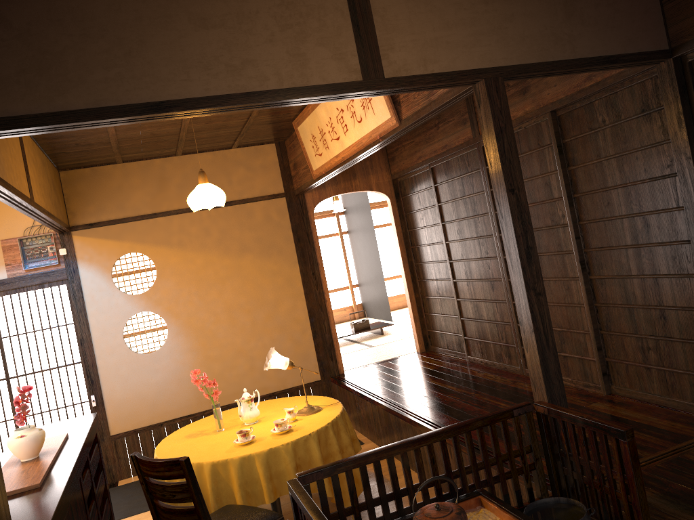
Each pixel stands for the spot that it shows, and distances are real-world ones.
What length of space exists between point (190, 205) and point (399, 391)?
2.70 metres

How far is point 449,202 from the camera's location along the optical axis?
18.8 feet

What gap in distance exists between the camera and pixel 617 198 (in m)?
3.80

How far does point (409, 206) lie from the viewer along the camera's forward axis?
6718mm

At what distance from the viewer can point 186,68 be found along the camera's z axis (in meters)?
2.39

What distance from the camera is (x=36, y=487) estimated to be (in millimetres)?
2771

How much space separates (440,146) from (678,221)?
260cm

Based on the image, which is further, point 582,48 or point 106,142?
point 106,142

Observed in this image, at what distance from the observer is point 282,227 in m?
6.43

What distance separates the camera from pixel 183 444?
4043 millimetres

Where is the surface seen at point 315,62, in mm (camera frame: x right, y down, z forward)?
(-134, -768, 2560)

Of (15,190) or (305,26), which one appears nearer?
(305,26)

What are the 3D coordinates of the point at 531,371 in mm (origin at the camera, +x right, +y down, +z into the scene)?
(884, 617, 2875)

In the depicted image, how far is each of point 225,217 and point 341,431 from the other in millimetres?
2988

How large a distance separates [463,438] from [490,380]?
4.37 feet

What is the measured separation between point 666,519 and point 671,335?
1423 millimetres

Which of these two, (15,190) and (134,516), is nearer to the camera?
(15,190)

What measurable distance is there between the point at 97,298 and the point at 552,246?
421 cm

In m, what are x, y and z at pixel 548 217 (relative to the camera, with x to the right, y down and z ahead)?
(1.48, -0.19, 4.41)

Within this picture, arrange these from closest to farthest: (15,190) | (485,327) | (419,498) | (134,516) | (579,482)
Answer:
(579,482) → (15,190) → (419,498) → (134,516) → (485,327)

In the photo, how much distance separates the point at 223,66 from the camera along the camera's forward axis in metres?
2.44

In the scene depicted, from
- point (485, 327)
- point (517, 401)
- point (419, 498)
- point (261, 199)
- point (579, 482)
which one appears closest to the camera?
point (579, 482)

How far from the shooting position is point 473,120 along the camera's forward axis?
199 inches
